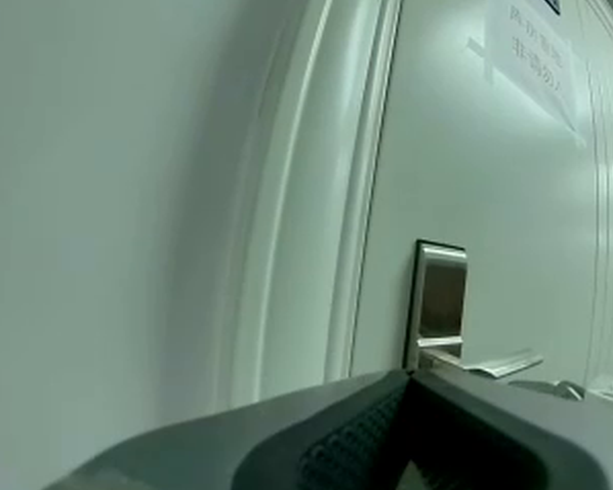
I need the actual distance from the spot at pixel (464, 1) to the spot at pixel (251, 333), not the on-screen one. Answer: ~47.5 cm
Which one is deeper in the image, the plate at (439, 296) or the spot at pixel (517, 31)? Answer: The spot at pixel (517, 31)
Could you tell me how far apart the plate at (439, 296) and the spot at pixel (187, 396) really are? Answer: ~24.1 cm
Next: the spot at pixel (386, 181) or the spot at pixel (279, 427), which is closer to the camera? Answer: The spot at pixel (279, 427)
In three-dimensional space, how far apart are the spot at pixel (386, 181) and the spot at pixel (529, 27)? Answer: ~45.1 cm
